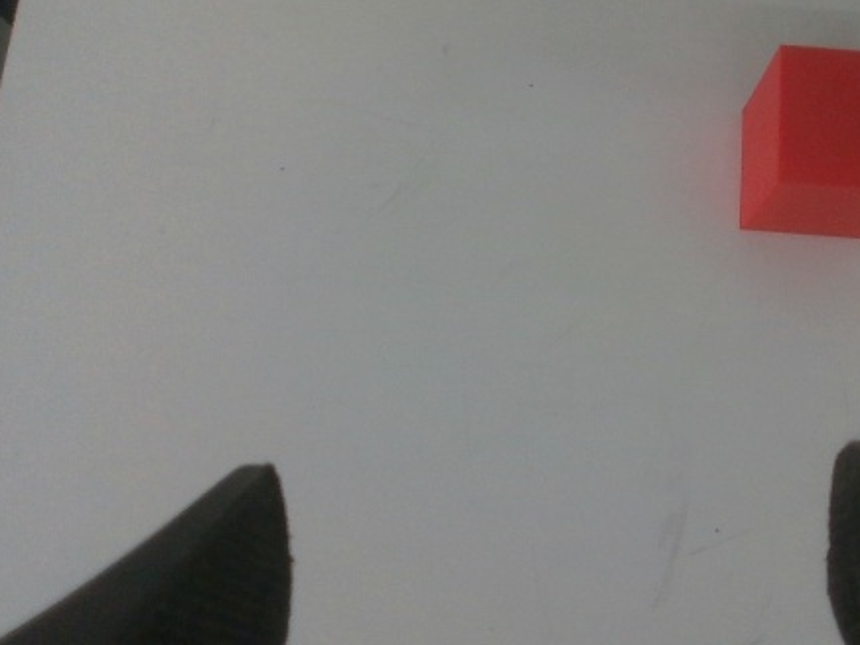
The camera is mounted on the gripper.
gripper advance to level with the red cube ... 0.186 m
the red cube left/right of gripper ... right
